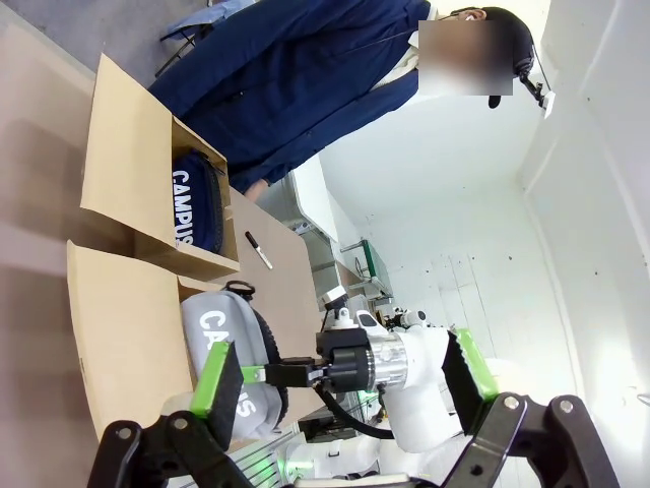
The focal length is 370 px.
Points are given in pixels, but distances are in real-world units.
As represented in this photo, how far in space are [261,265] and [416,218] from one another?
10.245ft

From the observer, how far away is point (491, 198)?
3.696 metres

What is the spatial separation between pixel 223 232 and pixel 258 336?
0.247 metres

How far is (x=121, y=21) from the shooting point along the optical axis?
1573 mm

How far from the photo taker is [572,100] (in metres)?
2.250

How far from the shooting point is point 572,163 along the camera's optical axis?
2.536m

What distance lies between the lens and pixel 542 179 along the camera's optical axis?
10.343 ft

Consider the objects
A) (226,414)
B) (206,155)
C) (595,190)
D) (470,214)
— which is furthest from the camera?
(470,214)

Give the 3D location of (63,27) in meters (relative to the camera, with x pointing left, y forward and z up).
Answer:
(1.201, 1.152, 1.016)

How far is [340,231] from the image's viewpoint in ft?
8.567

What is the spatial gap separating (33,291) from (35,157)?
171 mm

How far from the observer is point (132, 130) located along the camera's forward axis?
1.412 ft

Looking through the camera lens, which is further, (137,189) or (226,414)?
(137,189)

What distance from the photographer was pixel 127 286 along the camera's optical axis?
1.163 ft

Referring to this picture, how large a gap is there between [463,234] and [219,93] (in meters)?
3.333

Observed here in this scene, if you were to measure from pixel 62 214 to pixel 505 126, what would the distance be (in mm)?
3266

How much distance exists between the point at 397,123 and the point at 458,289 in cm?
179.3

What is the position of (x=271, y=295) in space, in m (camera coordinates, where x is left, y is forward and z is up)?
(0.141, 0.961, -0.121)

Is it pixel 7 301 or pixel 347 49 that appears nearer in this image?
pixel 7 301

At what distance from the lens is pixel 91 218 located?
1.446 feet

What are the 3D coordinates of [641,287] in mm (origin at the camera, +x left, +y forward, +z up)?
(-2218, 1885, -264)

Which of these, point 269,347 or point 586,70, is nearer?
point 269,347

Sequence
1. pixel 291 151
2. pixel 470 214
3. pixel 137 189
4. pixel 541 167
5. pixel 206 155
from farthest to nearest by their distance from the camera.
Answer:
1. pixel 470 214
2. pixel 541 167
3. pixel 291 151
4. pixel 206 155
5. pixel 137 189
